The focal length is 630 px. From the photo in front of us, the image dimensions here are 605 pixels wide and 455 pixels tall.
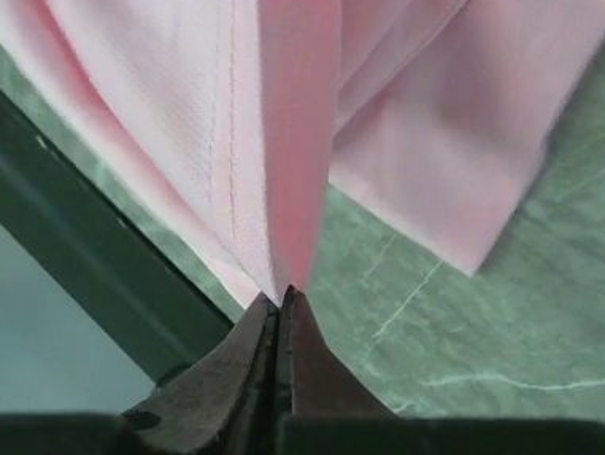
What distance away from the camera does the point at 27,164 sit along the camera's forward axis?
430 millimetres

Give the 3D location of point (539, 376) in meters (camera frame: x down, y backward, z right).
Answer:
(0.065, -0.273, 0.104)

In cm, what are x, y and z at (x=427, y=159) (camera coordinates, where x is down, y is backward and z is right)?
(-2.8, -25.6, 5.1)

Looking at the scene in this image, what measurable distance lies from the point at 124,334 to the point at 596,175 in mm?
348

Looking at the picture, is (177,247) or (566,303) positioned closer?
(566,303)

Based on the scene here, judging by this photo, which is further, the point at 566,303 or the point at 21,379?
the point at 21,379

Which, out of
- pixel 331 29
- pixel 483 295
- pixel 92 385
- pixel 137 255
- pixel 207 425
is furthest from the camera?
pixel 92 385

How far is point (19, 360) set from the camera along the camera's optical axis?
1.986ft

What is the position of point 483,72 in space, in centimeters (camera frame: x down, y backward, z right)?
(-5.6, -22.6, 6.6)

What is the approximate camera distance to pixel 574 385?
26.5 cm

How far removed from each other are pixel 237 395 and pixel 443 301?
21.2 centimetres

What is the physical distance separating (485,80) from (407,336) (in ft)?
0.44

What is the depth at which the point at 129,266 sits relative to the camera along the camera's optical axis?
1.363 ft

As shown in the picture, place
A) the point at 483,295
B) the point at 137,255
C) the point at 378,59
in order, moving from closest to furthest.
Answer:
the point at 378,59
the point at 483,295
the point at 137,255

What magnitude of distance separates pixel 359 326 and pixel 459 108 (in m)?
0.13

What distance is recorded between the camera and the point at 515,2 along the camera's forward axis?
0.686 ft

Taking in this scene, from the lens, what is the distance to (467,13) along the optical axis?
22.0cm

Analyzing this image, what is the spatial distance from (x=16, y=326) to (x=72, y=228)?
0.632 feet

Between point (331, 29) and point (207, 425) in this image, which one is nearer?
point (207, 425)

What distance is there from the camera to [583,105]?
0.21 meters

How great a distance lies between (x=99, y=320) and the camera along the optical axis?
0.47 metres

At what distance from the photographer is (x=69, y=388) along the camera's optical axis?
569 mm

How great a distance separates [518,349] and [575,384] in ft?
0.09
